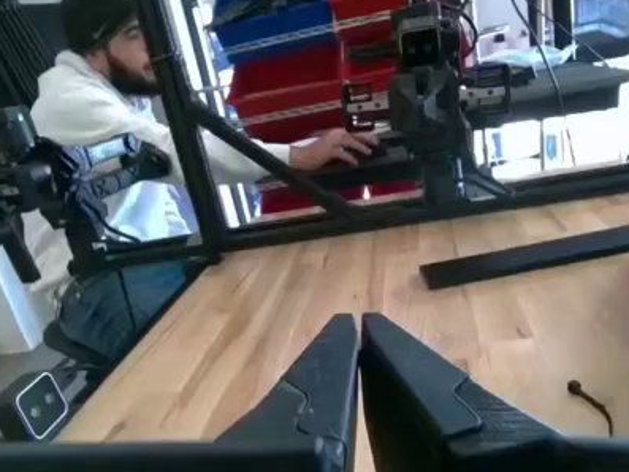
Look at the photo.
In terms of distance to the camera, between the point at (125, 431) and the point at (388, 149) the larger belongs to the point at (388, 149).
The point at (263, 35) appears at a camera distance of 100 inches.
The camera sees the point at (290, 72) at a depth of 100 inches.
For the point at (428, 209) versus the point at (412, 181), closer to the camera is the point at (428, 209).
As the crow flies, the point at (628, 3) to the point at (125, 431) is 133 inches.
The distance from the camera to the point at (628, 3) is 111 inches.
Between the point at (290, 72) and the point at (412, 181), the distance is 71 inches.
